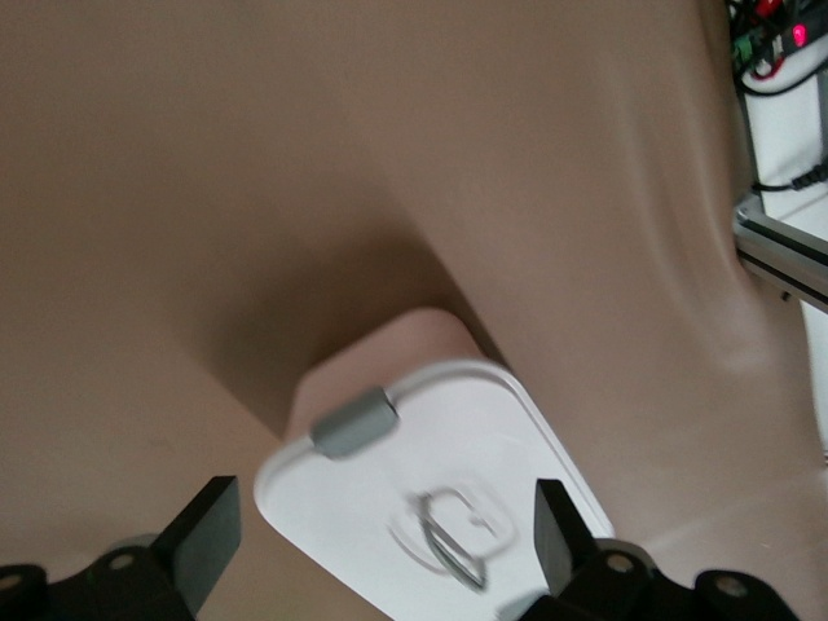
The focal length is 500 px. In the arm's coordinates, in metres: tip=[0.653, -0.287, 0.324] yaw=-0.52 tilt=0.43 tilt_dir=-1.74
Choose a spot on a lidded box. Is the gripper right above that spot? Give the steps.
Lidded box: pixel (479, 427)
Going straight down, the gripper lands at: (346, 215)
Error right in the image ≈ 0.085 m
Error up in the image ≈ -0.131 m
Image right, in the arm's axes = (cos(yaw), sin(yaw)) = (cos(-0.52), sin(-0.52)) = (0.868, -0.497)
Image up, in the arm's axes = (-sin(yaw), cos(yaw)) = (0.497, 0.868)
Move = error right × image right + error up × image up = 0.085 × (0.868, -0.497) + (-0.131) × (0.497, 0.868) = (0.009, -0.156) m
Target = tip + move = (0.653, -0.287) + (0.009, -0.156) = (0.662, -0.443) m
Length of the move = √(0.009² + (-0.156)²) = 0.156 m
Lined up (within 0.02 m)? 0.156 ≥ 0.02, so no
